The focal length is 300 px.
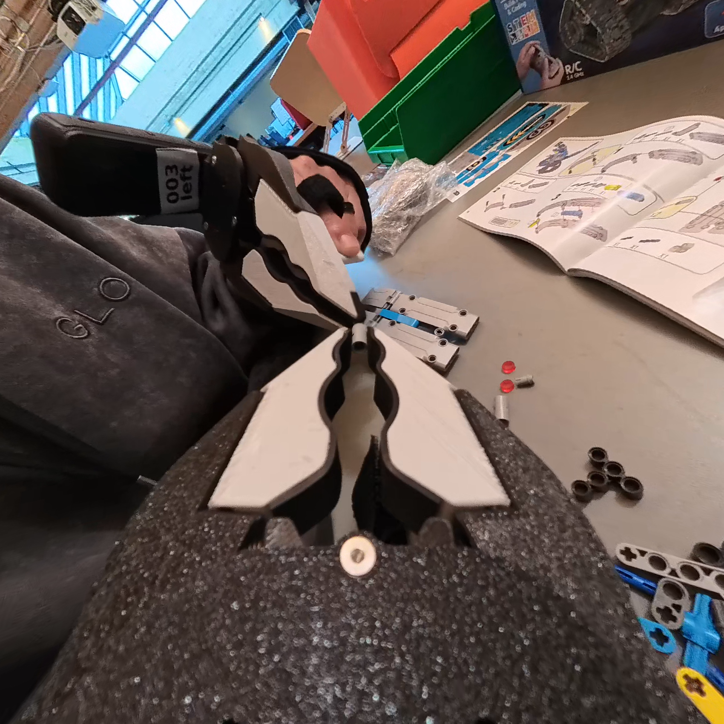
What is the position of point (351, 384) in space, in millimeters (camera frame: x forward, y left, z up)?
(292, 10, -21)

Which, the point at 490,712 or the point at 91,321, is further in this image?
the point at 91,321

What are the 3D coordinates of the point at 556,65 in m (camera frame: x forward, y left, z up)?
(0.389, -0.249, 0.379)

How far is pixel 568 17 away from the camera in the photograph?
341 millimetres

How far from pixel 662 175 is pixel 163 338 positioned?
16.34 inches

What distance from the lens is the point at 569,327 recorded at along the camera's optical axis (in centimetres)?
19.4

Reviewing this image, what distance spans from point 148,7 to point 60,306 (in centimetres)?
664.8

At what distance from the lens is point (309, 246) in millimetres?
158

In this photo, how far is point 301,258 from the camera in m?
0.163

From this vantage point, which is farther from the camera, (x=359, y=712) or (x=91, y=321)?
(x=91, y=321)

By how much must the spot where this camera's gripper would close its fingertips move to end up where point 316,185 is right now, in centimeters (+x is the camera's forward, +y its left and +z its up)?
(2.8, 2.6, 8.9)

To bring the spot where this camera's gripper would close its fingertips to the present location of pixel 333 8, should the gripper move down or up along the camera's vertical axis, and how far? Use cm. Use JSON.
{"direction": "up", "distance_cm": 63.5}

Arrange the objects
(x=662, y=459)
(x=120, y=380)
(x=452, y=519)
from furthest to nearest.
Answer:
(x=120, y=380) > (x=662, y=459) > (x=452, y=519)

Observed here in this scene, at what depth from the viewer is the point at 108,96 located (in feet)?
14.652

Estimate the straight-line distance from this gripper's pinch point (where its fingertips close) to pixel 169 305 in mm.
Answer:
255

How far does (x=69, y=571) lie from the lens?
18.3 centimetres

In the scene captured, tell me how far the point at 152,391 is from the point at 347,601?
0.286 m

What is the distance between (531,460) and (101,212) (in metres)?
0.236

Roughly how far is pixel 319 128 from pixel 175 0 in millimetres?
3951

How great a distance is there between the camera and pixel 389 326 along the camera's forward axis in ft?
0.854

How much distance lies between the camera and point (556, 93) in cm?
39.8

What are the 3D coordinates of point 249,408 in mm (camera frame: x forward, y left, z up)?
(88, 32, -13)

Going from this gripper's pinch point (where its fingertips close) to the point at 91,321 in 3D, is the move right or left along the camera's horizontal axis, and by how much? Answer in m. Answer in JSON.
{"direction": "left", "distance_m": 0.220}

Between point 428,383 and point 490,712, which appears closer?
point 490,712

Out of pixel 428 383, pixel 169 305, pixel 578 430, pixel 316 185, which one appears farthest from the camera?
pixel 169 305

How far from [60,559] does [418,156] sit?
0.608 metres

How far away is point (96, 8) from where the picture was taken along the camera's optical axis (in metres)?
3.100
